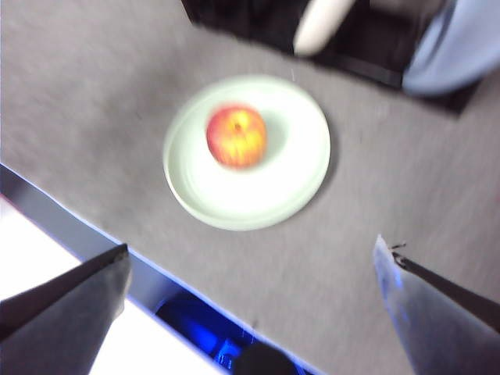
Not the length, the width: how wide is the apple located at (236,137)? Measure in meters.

Approximately 0.066m.

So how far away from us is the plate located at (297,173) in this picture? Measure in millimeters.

Around 414mm.

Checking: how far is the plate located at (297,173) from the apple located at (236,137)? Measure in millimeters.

approx 88mm

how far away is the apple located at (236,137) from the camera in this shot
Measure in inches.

14.8in.

